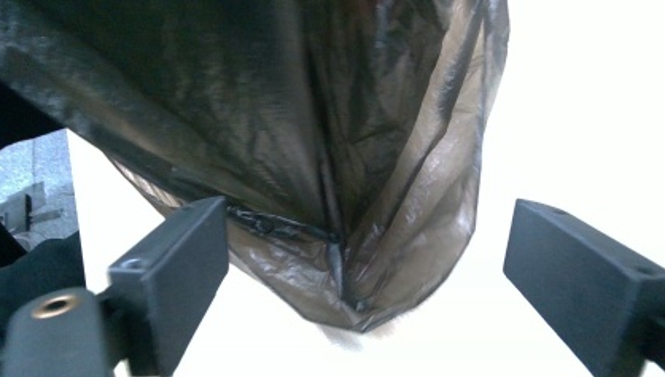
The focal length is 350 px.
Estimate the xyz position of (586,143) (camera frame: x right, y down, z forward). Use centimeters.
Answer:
(15.9, -2.8, 21.5)

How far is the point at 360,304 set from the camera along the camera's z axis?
0.543ft

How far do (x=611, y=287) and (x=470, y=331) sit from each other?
10.8 centimetres

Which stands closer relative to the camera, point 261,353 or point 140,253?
point 140,253

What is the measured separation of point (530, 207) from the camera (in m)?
0.086

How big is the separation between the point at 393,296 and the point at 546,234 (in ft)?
0.321

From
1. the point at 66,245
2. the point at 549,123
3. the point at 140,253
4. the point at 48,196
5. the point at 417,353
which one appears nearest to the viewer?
the point at 140,253

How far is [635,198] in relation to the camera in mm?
188

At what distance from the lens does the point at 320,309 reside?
0.166 m

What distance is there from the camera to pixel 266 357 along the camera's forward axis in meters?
0.168

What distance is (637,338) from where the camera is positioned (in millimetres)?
62

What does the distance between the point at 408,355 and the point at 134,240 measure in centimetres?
17.5

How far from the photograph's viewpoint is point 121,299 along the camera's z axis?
0.061 meters

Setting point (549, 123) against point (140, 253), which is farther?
point (549, 123)

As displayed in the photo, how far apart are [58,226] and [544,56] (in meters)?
1.397

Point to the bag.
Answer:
(353, 236)

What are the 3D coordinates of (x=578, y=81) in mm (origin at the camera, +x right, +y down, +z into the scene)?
(181, -78, 252)

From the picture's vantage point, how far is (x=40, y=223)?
115.0 cm
